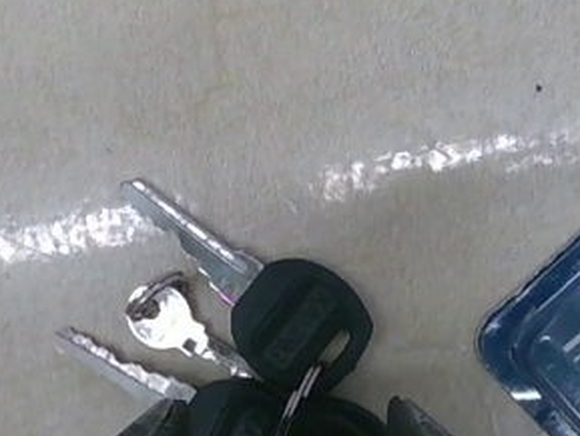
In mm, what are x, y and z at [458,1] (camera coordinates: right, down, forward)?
(34, -43, 167)

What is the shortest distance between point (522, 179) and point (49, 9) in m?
0.109

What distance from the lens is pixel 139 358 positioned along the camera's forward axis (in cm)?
17.6

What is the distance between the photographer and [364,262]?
0.556 ft

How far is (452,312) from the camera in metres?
0.167

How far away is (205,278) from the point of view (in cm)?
17.4

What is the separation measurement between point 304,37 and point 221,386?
0.249 ft

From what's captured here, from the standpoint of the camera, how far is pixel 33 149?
0.592 ft

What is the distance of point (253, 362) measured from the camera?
6.48 inches

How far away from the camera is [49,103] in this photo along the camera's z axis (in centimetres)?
18.0

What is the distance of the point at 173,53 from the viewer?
0.577ft

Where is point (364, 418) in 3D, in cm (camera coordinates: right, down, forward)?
(1.6, 4.3, 16.4)

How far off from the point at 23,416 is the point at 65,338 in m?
0.022

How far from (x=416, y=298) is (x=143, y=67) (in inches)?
3.04

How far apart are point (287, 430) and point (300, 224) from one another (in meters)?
0.044

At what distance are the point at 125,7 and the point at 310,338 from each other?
0.082 m

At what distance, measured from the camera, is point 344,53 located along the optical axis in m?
0.170

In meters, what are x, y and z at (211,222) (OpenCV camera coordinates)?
(-0.017, 0.001, 0.174)
